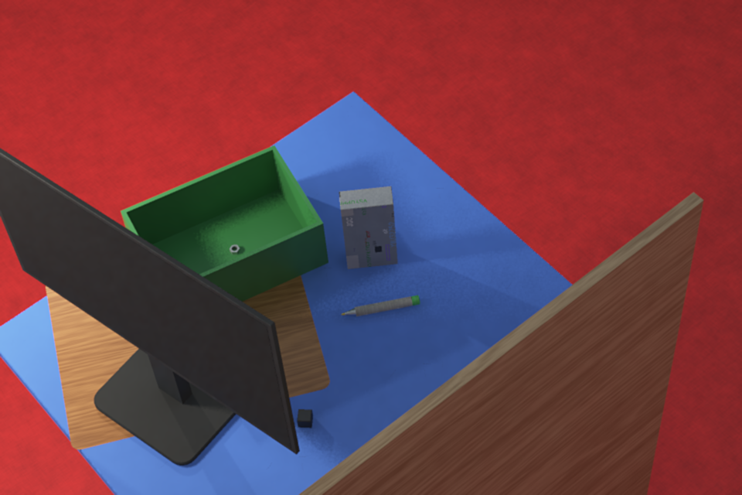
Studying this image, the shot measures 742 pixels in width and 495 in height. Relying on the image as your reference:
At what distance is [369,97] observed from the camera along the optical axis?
411.1 cm

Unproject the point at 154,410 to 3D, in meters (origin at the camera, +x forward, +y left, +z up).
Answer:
(2.666, 0.365, -0.275)

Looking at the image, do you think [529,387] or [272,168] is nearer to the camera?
[529,387]

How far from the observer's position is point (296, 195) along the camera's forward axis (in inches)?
110.63

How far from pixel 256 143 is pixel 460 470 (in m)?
1.862

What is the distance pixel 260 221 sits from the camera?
2892 mm

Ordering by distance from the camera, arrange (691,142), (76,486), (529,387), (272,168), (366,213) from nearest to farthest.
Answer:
(529,387) → (366,213) → (272,168) → (76,486) → (691,142)

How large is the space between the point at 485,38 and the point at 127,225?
1.702 meters

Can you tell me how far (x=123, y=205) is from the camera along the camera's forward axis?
3.951 m

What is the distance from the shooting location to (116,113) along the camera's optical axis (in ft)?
13.545

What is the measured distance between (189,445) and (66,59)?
6.238ft

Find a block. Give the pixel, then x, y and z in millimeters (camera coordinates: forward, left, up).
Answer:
[304,418], at (2625, 110, -285)

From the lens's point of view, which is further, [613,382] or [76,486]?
[76,486]

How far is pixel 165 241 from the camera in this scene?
287.7 centimetres

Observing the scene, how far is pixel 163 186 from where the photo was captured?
3.980 meters

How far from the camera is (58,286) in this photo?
261.8 cm

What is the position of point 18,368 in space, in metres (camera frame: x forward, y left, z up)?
(2.741, 0.612, -0.210)

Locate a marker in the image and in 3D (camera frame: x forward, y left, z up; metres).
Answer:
(383, 306), at (2.755, -0.022, -0.103)

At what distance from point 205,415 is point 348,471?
631mm
